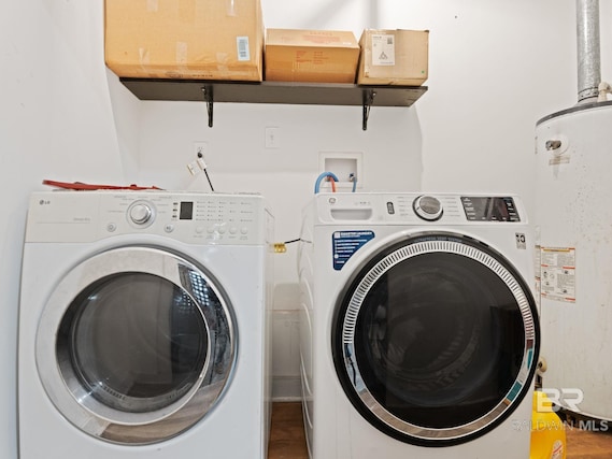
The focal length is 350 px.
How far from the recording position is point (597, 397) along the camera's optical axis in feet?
4.68

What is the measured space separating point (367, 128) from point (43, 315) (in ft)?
5.28

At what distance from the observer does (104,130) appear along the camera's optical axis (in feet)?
4.66

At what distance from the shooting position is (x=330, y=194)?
1.08 meters

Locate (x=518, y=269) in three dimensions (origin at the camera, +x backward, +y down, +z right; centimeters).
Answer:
(-105, 12, 63)

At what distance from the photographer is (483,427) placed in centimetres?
102

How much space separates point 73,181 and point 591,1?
245 cm

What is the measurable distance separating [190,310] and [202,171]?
1010mm

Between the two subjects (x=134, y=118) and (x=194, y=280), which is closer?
(x=194, y=280)

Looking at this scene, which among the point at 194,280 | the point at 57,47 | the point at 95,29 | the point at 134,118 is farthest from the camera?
the point at 134,118

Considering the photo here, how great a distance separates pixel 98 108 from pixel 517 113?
6.92ft

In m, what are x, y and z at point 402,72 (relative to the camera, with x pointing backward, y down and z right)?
(-1.56, -0.70, 0.43)

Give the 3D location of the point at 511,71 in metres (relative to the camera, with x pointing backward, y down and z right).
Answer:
(-1.97, -0.89, 1.15)

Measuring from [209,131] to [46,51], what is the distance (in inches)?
31.5

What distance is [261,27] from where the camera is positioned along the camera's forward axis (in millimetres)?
1559

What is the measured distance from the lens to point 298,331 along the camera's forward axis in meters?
1.76

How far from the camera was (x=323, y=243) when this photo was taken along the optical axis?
3.40ft

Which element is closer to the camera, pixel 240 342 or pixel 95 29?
pixel 240 342

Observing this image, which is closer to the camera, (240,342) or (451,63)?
(240,342)

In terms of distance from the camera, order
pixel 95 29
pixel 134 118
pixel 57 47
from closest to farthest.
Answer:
pixel 57 47 → pixel 95 29 → pixel 134 118

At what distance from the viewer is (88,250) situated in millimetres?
932

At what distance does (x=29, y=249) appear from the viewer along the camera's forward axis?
92 centimetres

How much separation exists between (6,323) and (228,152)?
1187 millimetres
